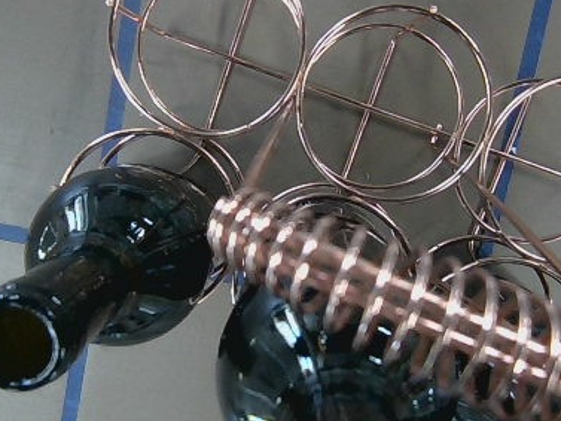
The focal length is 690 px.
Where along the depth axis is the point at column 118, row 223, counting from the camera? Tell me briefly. In this image, the depth of the point at column 118, row 223 is roughly 252 mm.
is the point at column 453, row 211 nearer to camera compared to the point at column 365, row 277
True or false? False
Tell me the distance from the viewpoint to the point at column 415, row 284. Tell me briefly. The point at column 415, row 284 is at a depth of 105 mm.
